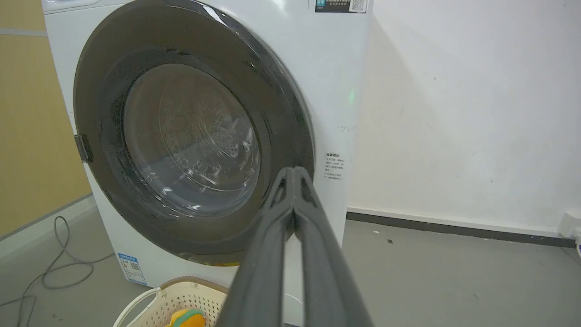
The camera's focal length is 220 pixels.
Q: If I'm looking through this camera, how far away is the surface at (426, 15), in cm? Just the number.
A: 65.0
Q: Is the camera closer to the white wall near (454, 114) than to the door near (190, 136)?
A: no
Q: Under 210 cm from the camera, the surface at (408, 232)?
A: yes
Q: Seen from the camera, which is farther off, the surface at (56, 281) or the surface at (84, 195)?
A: surface at (84, 195)
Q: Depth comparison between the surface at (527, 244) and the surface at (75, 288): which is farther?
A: surface at (527, 244)
